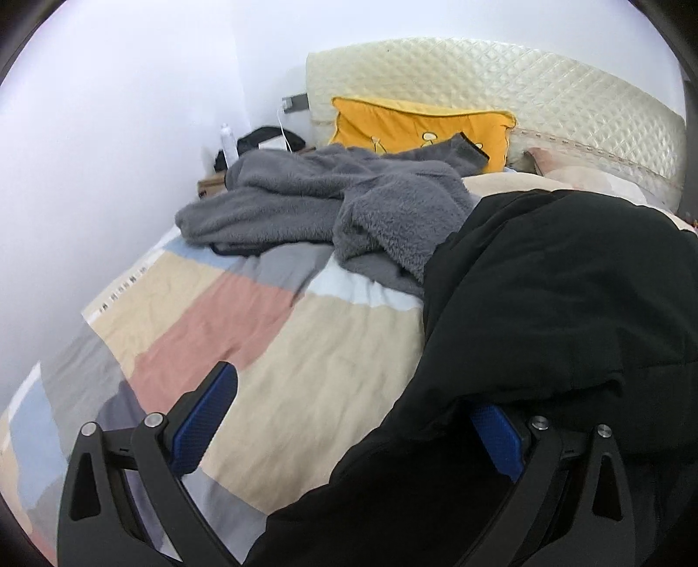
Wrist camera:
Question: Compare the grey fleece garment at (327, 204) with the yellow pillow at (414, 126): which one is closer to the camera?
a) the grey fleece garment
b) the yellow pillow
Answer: a) the grey fleece garment

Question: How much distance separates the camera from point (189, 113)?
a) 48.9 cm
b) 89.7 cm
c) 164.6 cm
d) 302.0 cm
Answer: b) 89.7 cm

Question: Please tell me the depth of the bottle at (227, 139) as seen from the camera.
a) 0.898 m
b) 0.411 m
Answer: a) 0.898 m

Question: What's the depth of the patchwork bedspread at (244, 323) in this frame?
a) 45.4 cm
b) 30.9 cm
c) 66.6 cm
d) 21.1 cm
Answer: b) 30.9 cm

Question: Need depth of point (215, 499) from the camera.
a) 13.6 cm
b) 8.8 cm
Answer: a) 13.6 cm

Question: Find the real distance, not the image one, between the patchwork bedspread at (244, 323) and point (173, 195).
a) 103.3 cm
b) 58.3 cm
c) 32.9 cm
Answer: a) 103.3 cm

